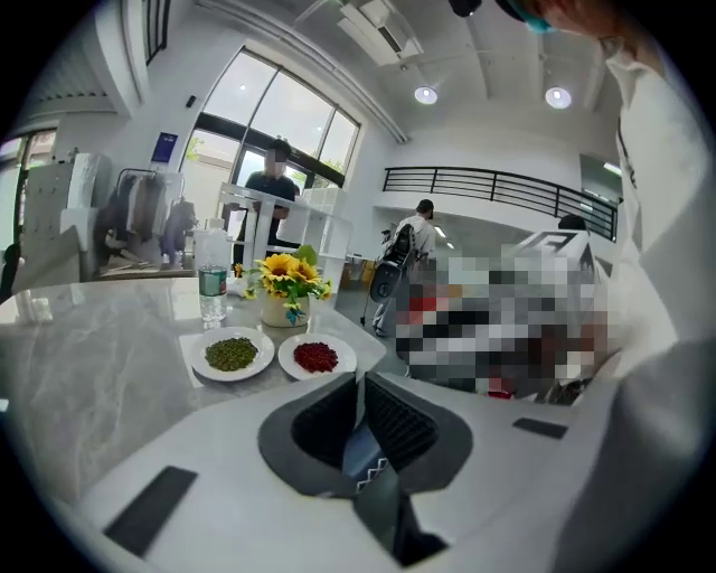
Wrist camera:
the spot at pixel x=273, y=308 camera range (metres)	0.37
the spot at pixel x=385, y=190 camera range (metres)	4.70
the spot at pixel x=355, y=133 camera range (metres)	3.61
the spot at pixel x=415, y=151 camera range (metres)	3.97
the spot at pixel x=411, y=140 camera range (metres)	4.00
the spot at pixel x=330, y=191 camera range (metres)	2.72
